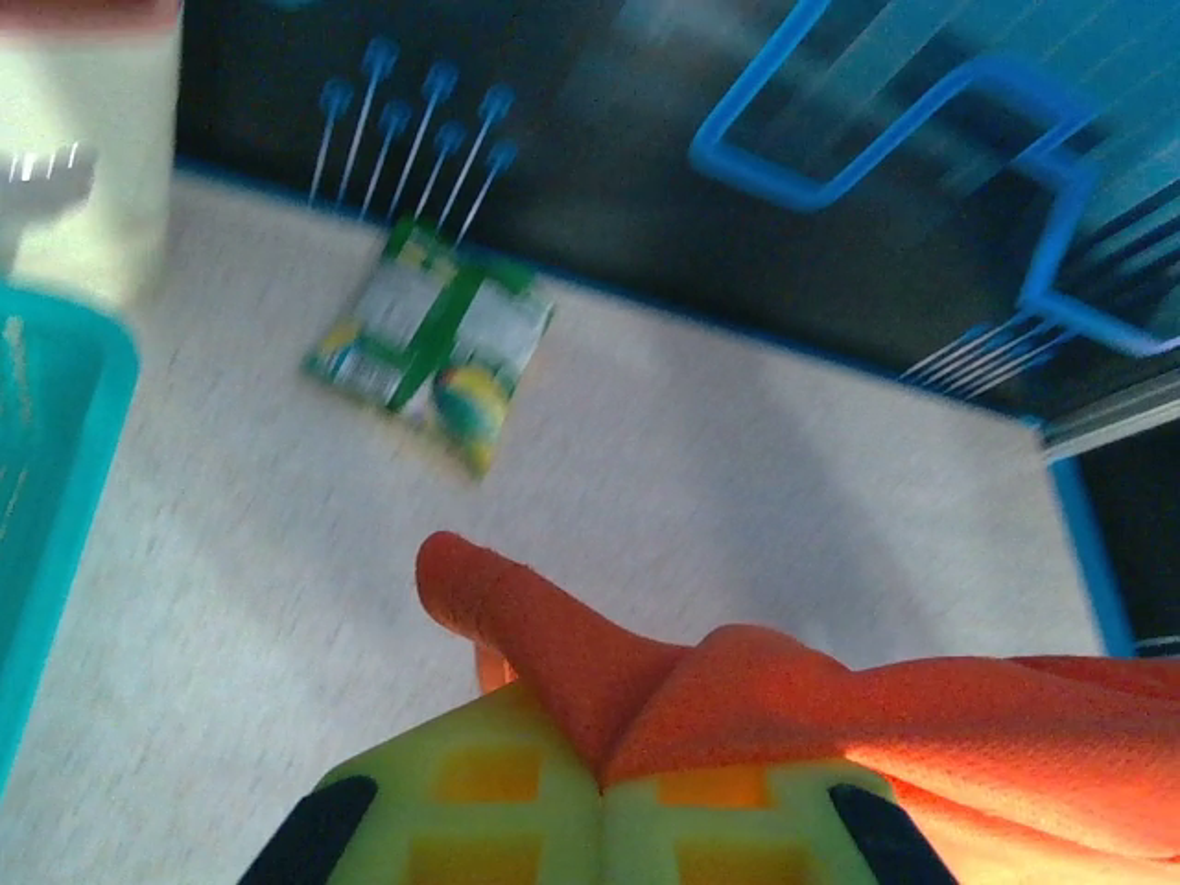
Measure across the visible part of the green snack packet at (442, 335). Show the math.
Physical size ≈ 12.1 cm
Edges: (363, 286), (517, 381)
Apparent size = √((517 - 363)² + (381 - 286)²) = 181 px
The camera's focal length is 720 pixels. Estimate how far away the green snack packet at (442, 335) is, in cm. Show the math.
Distance = focal length × physical size / apparent size = 720 × 12.1 / 181 = 48.1 cm
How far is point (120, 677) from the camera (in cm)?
35.2
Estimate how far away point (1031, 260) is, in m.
0.61
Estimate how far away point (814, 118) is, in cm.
47.2
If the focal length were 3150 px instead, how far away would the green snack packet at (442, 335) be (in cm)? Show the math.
Distance = focal length × physical size / apparent size = 3150 × 12.1 / 181 = 210.6 cm
